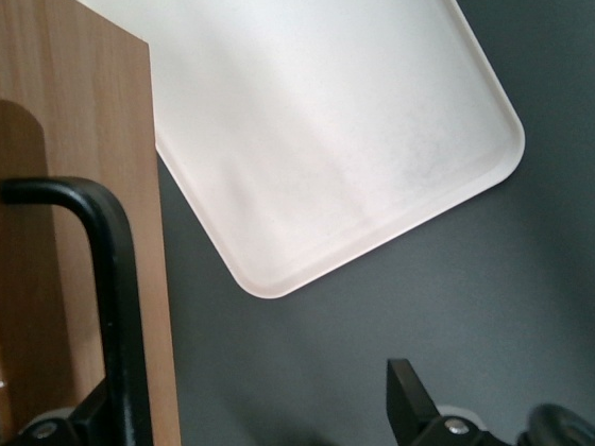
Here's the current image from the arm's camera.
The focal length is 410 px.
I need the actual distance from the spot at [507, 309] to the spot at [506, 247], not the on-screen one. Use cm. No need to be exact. 5 cm
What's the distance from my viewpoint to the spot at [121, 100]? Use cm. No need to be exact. 18 cm
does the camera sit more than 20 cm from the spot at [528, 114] Yes
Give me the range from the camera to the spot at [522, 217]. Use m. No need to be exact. 0.34 m
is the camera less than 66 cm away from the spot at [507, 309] Yes
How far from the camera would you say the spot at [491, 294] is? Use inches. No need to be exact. 14 in
